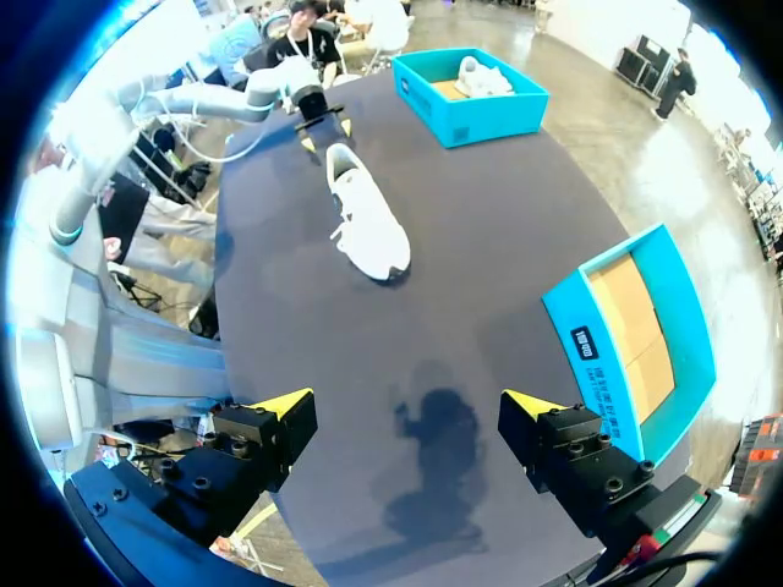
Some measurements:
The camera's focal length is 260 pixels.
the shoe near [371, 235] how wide Approx. 93 millimeters
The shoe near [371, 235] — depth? Approx. 408 millimeters
